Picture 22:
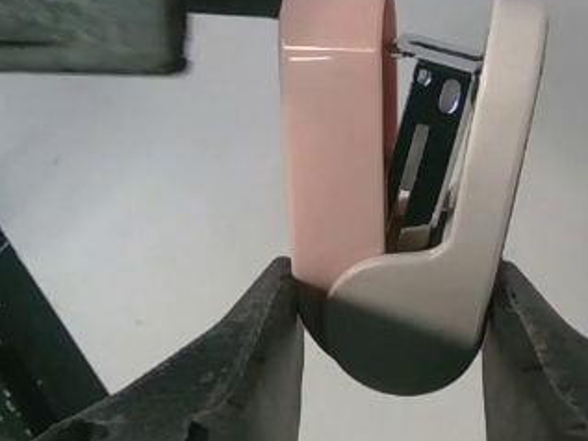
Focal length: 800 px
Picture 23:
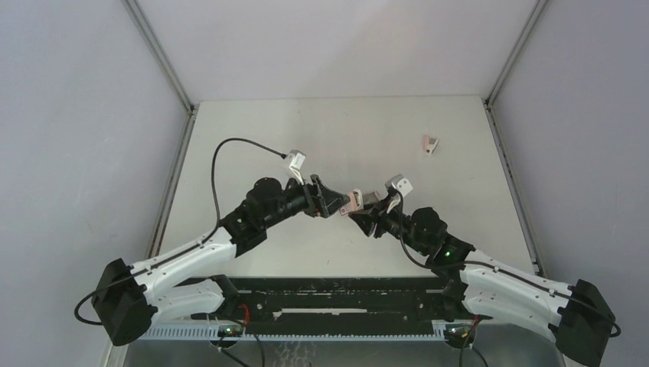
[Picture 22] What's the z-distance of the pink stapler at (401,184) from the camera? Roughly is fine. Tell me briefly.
The range from the camera to the pink stapler at (401,184) is 12cm.
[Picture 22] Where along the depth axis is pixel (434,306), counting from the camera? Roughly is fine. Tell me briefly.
From where the picture was taken, pixel (434,306) is about 12cm away.
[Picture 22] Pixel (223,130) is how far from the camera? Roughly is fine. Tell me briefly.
Measured from the camera, pixel (223,130) is 46cm away.
